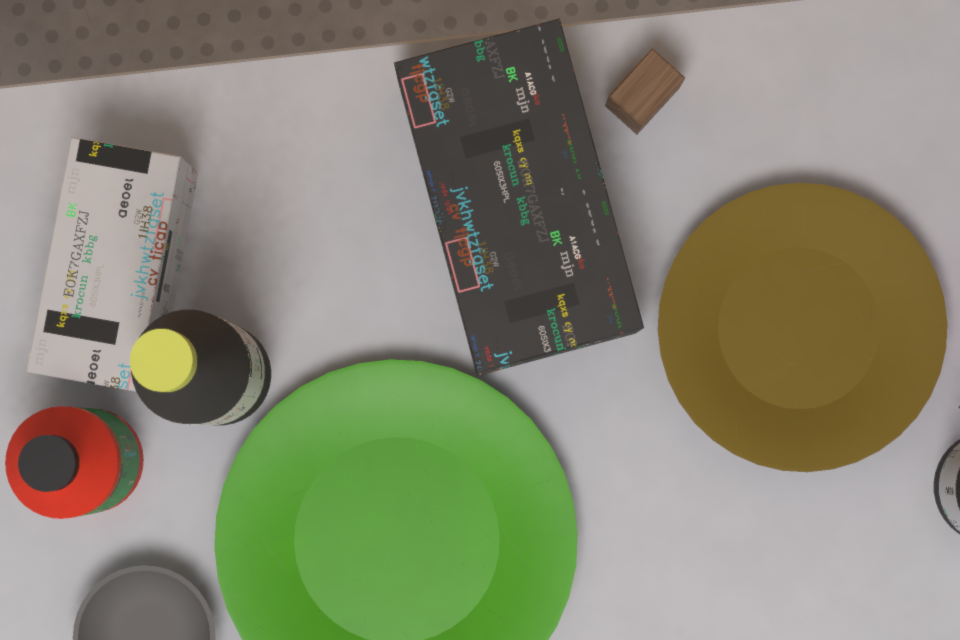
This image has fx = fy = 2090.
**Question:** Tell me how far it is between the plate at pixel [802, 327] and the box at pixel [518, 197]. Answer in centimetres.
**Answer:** 19 centimeters

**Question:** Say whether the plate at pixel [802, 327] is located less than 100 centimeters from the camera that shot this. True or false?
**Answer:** false

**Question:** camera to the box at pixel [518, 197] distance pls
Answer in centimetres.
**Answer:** 117 centimeters

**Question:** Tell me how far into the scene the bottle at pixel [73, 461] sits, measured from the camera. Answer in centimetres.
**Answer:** 110 centimeters

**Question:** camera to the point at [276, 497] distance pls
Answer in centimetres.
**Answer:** 122 centimeters

